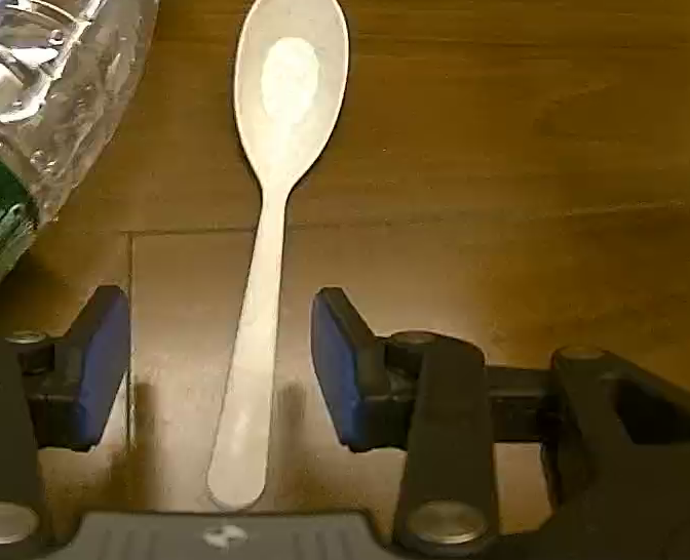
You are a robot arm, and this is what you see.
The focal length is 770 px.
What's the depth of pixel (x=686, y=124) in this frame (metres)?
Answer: Around 0.262 m.
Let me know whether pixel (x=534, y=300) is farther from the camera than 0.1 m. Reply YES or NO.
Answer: YES
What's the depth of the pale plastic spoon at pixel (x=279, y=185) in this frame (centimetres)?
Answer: Estimated at 22.4 cm.
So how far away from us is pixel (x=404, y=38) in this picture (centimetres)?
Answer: Depth: 25.6 cm.
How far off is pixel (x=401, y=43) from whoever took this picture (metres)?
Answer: 0.255 m.
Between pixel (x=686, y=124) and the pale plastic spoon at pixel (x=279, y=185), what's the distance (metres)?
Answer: Roughly 0.156 m.
